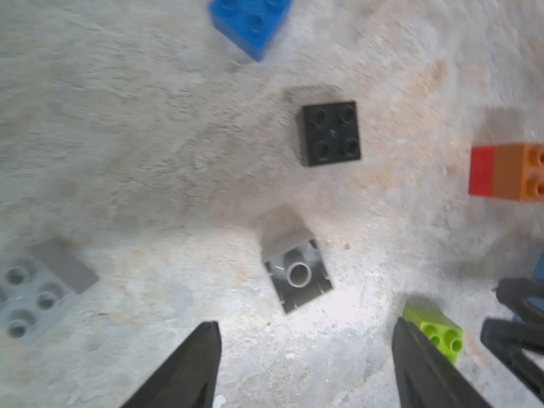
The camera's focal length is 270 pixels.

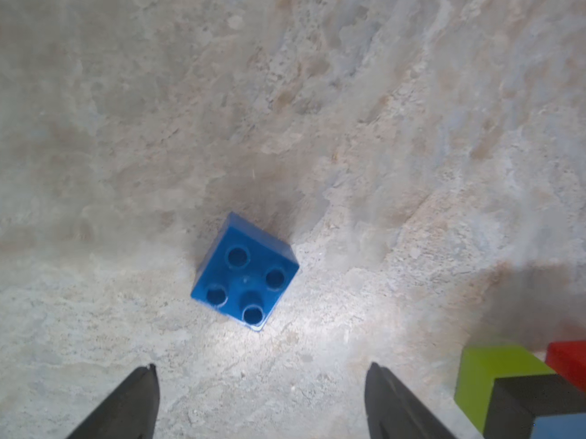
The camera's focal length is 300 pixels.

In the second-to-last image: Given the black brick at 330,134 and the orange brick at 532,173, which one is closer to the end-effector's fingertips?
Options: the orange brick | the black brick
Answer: the black brick
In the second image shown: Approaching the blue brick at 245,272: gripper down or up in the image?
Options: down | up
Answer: up
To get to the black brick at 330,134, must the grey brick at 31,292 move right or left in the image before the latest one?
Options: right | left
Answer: right
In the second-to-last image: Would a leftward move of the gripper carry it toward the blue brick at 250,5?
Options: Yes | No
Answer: Yes
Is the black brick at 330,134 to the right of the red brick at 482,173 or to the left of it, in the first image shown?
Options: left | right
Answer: left
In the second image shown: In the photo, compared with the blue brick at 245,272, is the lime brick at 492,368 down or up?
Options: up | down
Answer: down
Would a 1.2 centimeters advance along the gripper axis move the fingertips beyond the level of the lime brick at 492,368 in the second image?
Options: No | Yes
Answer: No
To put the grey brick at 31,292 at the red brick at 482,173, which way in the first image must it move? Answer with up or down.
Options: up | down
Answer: up
